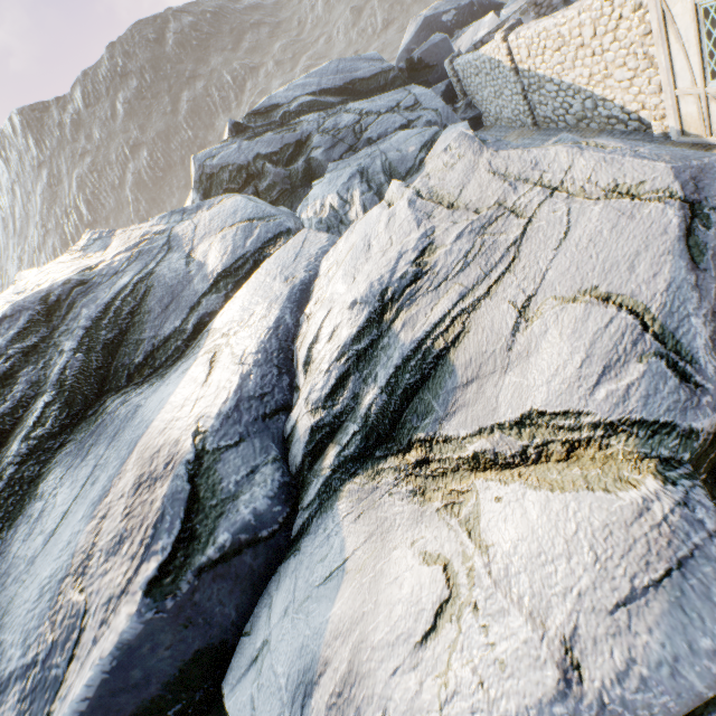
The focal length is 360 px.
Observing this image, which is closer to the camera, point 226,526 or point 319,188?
point 226,526

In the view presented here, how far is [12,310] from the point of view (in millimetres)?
8883

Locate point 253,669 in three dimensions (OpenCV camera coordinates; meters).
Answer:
(-0.99, 2.94, 3.38)

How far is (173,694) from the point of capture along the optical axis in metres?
3.48

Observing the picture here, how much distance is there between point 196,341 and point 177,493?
453 centimetres

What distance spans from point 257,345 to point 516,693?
4.73 meters

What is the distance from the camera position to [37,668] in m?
3.54

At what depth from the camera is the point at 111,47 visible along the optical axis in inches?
3051

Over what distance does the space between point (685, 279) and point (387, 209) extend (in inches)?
140

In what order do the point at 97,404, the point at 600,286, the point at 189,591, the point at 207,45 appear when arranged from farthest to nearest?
1. the point at 207,45
2. the point at 97,404
3. the point at 189,591
4. the point at 600,286

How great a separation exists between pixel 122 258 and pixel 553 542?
12570 millimetres

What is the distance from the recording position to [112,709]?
3.16 metres

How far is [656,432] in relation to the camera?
6.58 ft

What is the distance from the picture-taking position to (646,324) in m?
2.25

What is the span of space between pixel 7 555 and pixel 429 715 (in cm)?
683

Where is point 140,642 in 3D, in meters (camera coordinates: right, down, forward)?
(-1.94, 2.54, 3.20)

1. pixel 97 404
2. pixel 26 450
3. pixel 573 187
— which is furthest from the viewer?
pixel 97 404

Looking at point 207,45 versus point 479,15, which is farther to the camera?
point 207,45

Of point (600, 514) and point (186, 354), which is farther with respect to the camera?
point (186, 354)

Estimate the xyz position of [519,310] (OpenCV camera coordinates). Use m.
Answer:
(1.36, -0.40, 3.01)

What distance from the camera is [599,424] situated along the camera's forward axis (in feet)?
7.28

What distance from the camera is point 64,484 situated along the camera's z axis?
19.6 ft

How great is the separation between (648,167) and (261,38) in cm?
9901
